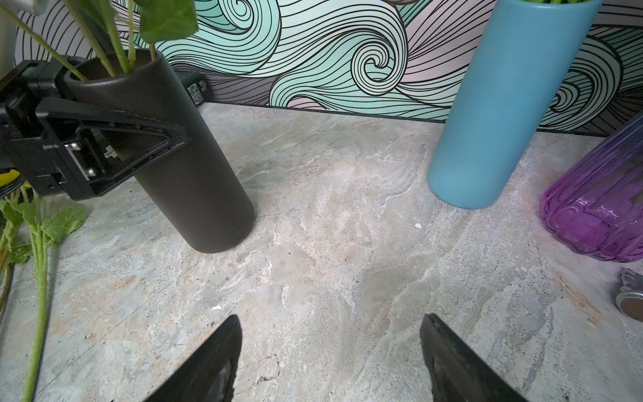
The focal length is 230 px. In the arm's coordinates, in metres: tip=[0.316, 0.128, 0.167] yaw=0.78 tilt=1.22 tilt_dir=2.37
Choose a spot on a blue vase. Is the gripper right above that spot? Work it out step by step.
Blue vase: at (534, 35)
Going straight down, the gripper lands at: (340, 384)
Offset right in the image ≈ 0.175 m
Offset up in the image ≈ 0.195 m
Image right, in the arm's axes = (cos(yaw), sin(yaw)) = (cos(0.78), sin(0.78)) = (0.711, 0.703)
Image up, in the arm's axes = (-sin(yaw), cos(yaw)) = (-0.703, 0.711)
Move = offset right × image right + offset up × image up = 0.175 × (0.711, 0.703) + 0.195 × (-0.703, 0.711) = (-0.013, 0.262) m
New position = tip + move = (0.316, 0.128) + (-0.013, 0.262) = (0.303, 0.390) m
Length of the move = √((-0.013)² + 0.262²) = 0.262 m
Lined up (within 0.02 m)? 0.262 ≥ 0.02, so no
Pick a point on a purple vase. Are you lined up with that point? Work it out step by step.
Purple vase: at (592, 204)
Going straight down, the gripper lands at: (340, 384)
Offset right in the image ≈ 0.284 m
Offset up in the image ≈ 0.139 m
Image right, in the arm's axes = (cos(yaw), sin(yaw)) = (cos(0.78), sin(0.78)) = (0.711, 0.703)
Image up, in the arm's axes = (-sin(yaw), cos(yaw)) = (-0.703, 0.711)
Move = offset right × image right + offset up × image up = 0.284 × (0.711, 0.703) + 0.139 × (-0.703, 0.711) = (0.104, 0.298) m
New position = tip + move = (0.316, 0.128) + (0.104, 0.298) = (0.420, 0.426) m
Length of the move = √(0.104² + 0.298²) = 0.316 m
Lined up (within 0.02 m)? 0.316 ≥ 0.02, so no
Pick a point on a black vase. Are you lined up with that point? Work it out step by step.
Black vase: at (191, 183)
Going straight down, the gripper lands at: (340, 384)
Offset right in the image ≈ -0.150 m
Offset up in the image ≈ 0.146 m
Image right, in the arm's axes = (cos(yaw), sin(yaw)) = (cos(0.78), sin(0.78)) = (0.711, 0.703)
Image up, in the arm's axes = (-sin(yaw), cos(yaw)) = (-0.703, 0.711)
Move = offset right × image right + offset up × image up = -0.150 × (0.711, 0.703) + 0.146 × (-0.703, 0.711) = (-0.209, -0.002) m
New position = tip + move = (0.316, 0.128) + (-0.209, -0.002) = (0.107, 0.126) m
Length of the move = √((-0.209)² + (-0.002)²) = 0.209 m
Lined up (within 0.02 m)? 0.209 ≥ 0.02, so no
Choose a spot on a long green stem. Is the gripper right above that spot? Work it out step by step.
Long green stem: at (88, 34)
Going straight down, the gripper lands at: (340, 384)
Offset right in the image ≈ -0.158 m
Offset up in the image ≈ 0.150 m
Image right, in the arm's axes = (cos(yaw), sin(yaw)) = (cos(0.78), sin(0.78)) = (0.711, 0.703)
Image up, in the arm's axes = (-sin(yaw), cos(yaw)) = (-0.703, 0.711)
Move = offset right × image right + offset up × image up = -0.158 × (0.711, 0.703) + 0.150 × (-0.703, 0.711) = (-0.218, -0.004) m
New position = tip + move = (0.316, 0.128) + (-0.218, -0.004) = (0.098, 0.124) m
Length of the move = √((-0.218)² + (-0.004)²) = 0.218 m
Lined up (within 0.02 m)? 0.218 ≥ 0.02, so no
